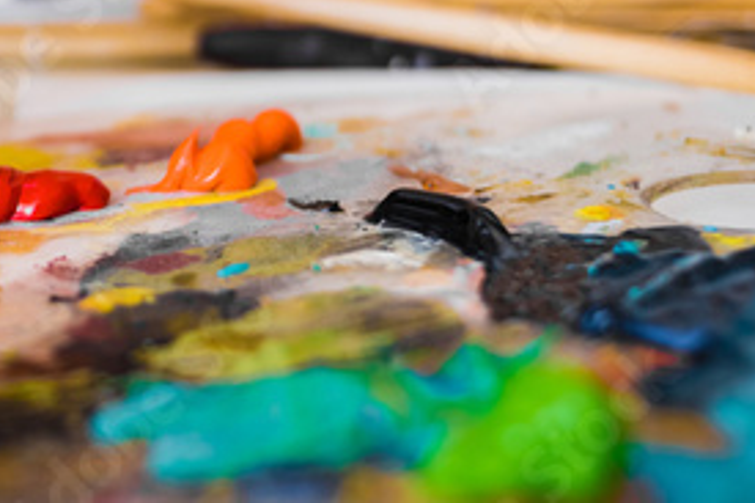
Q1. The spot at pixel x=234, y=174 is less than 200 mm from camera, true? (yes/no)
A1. No.

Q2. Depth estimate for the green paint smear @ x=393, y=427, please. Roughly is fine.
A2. 281 mm.

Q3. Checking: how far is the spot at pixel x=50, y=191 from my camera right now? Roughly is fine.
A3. 382 mm.

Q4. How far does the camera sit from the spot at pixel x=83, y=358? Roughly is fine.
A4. 311 mm.

